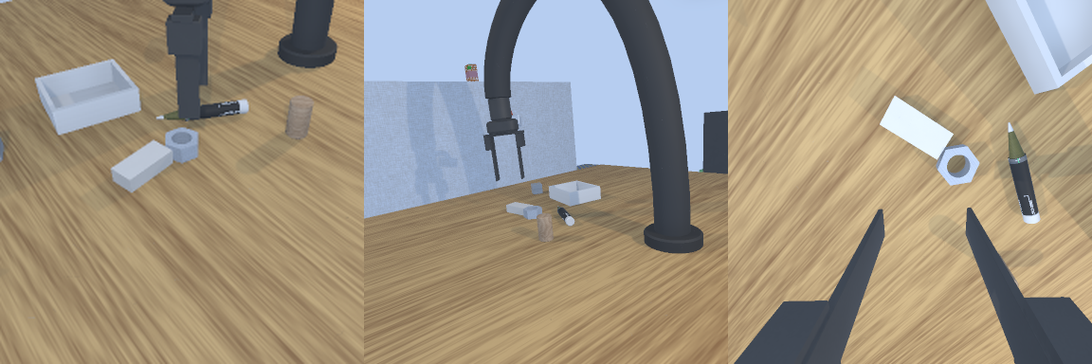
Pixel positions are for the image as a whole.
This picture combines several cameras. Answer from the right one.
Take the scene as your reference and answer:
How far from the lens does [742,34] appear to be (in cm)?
18.5

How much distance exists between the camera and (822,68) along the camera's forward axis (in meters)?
0.190

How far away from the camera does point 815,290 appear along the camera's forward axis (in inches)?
10.70

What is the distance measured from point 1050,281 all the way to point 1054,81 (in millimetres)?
263

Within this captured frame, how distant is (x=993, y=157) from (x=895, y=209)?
131mm

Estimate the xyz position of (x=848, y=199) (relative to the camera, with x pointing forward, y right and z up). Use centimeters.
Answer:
(22.9, -7.1, -2.1)

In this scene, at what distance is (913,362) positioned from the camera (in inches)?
12.22

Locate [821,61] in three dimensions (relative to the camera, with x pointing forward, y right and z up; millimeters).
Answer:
(188, -84, 115)

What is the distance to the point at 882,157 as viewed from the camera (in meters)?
0.212

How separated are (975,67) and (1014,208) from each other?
167mm

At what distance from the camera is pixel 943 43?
0.582 feet

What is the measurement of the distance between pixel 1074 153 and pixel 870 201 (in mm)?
244

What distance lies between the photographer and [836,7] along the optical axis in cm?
17.4

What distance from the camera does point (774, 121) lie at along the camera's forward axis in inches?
8.15

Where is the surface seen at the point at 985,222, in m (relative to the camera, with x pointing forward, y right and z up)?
(0.230, 0.097, -0.052)

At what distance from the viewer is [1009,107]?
19.0cm

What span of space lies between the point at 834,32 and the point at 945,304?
0.355 metres
